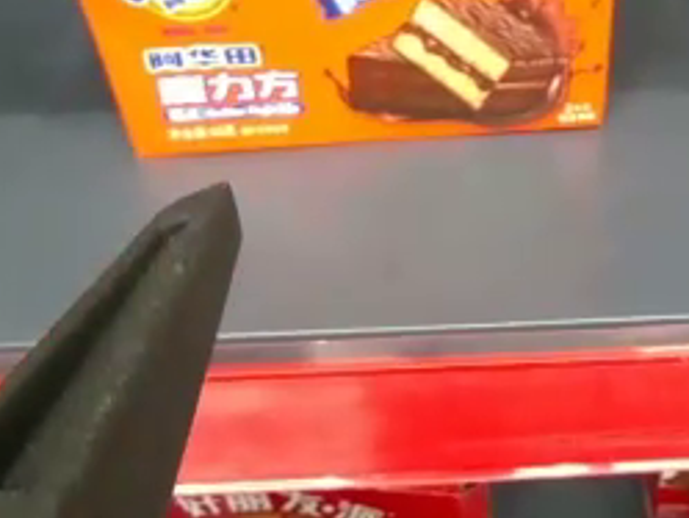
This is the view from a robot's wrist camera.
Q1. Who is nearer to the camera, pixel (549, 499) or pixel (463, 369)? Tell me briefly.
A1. Pretty sure it's pixel (463, 369).

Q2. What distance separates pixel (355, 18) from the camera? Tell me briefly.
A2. Close to 0.320m.

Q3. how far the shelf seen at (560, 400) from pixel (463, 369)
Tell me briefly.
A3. I get 0.032m.

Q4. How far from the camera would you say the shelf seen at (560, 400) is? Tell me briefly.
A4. Roughly 0.273m.

